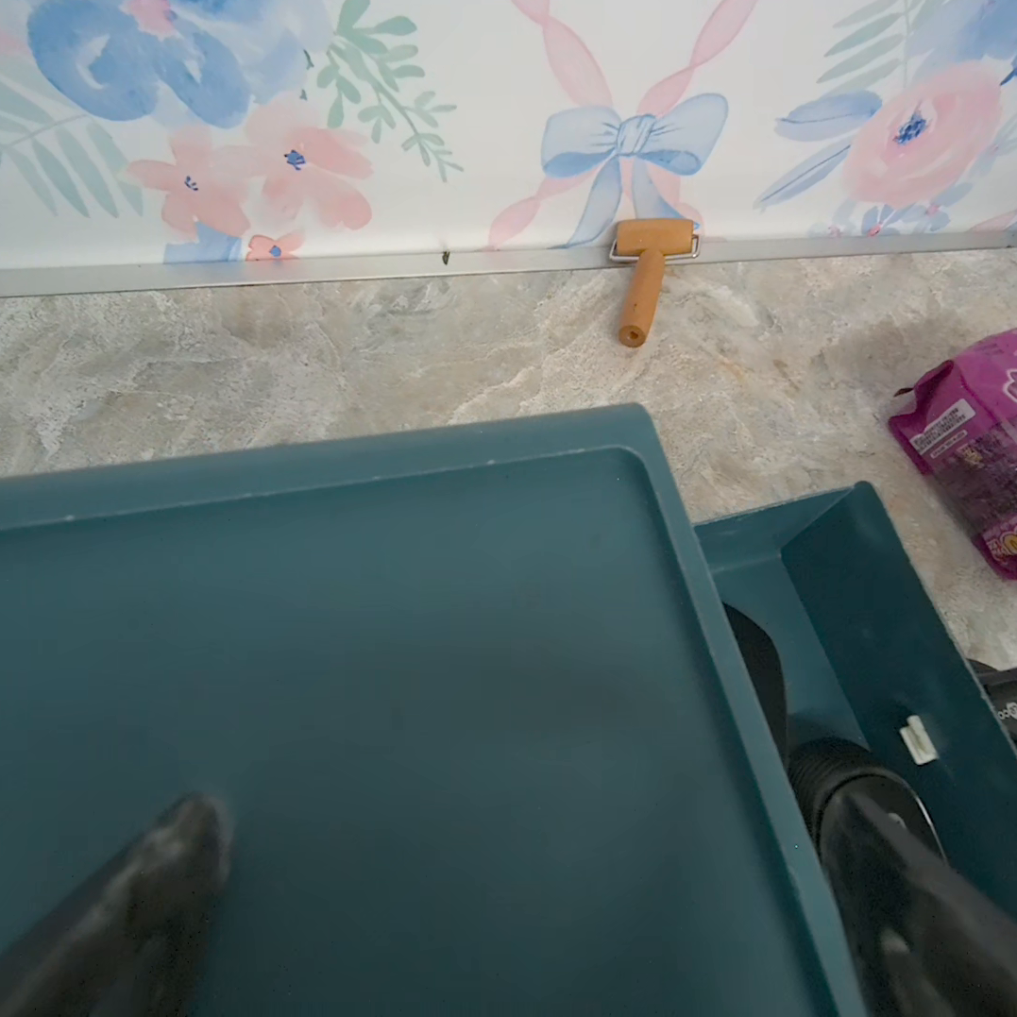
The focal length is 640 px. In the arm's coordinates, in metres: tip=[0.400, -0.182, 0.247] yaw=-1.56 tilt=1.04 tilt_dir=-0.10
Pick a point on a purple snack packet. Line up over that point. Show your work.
Purple snack packet: at (1004, 416)
Going straight down, the gripper lands at: (516, 826)
Error right in the image ~ 0.341 m
Error up in the image ~ 0.230 m
Image right, in the arm's axes = (cos(yaw), sin(yaw)) = (cos(-1.56), sin(-1.56)) = (0.011, -1.000)
Image up, in the arm's axes = (-sin(yaw), cos(yaw)) = (1.000, 0.011)
Move = error right * image right + error up * image up = 0.341 * (0.011, -1.000) + 0.230 * (1.000, 0.011) = (0.234, -0.338) m
Target = tip + move = (0.400, -0.182) + (0.234, -0.338) = (0.634, -0.520) m
Distance to move = sqrt(0.234**2 + (-0.338)**2) = 0.411 m
Lined up before moving (within 0.02 m)? 0.411 >= 0.02, so no
